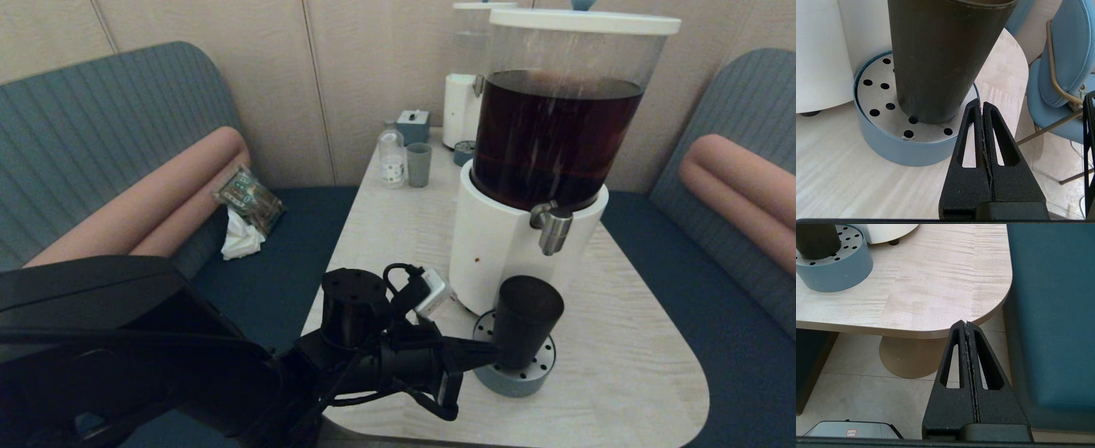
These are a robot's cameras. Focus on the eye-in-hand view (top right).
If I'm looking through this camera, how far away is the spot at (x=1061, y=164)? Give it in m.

1.175 meters.

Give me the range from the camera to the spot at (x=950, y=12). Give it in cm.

9.1 centimeters.

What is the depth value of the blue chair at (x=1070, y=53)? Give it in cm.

60.7 centimeters.

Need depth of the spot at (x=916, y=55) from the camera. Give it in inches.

4.7 inches.

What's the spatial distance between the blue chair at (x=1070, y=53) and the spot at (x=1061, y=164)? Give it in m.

0.823 meters.

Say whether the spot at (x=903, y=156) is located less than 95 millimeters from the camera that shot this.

No.

